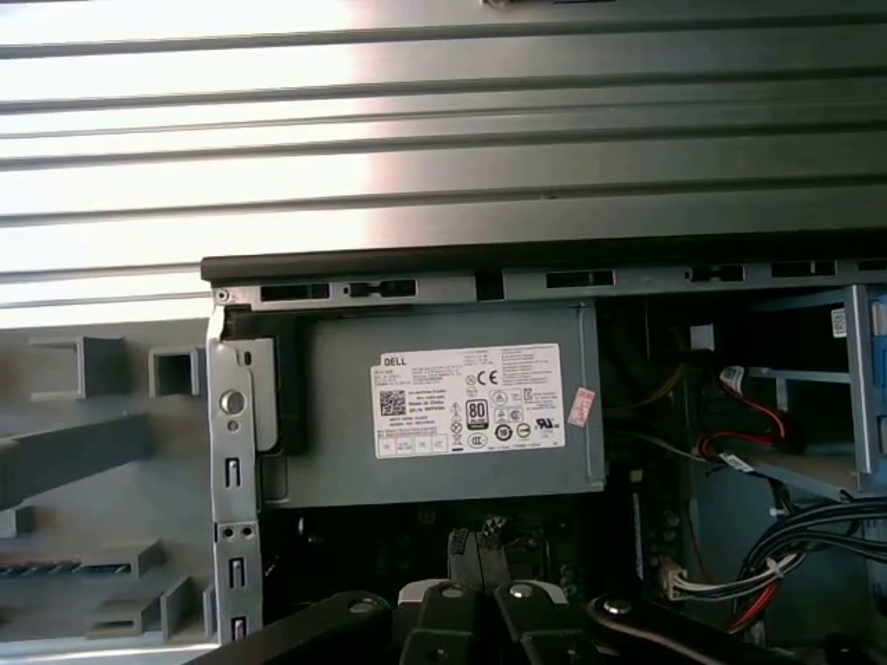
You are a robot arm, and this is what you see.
The depth of the power-supply box near (444, 410) is 22.4cm.
A gripper closing on the power-supply box near (444, 410) needs an opening of about 7.8cm.
Seen from the camera, the fixture near (82, 457) lies at a depth of 30.0cm.
